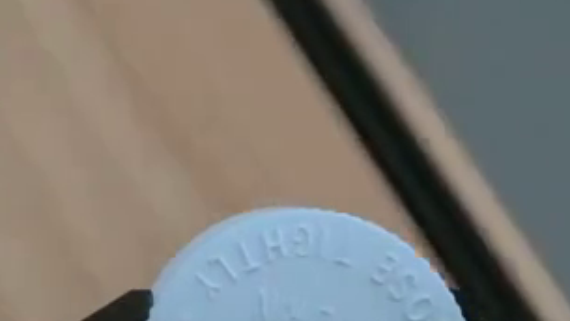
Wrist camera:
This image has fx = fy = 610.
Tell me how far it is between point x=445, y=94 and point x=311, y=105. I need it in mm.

948 mm

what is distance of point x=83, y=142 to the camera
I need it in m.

0.237 m

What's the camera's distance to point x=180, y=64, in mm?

247 mm

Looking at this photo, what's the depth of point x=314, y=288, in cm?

8.6 cm

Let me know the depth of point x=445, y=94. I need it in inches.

45.2 in

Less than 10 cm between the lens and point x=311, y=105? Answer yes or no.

no

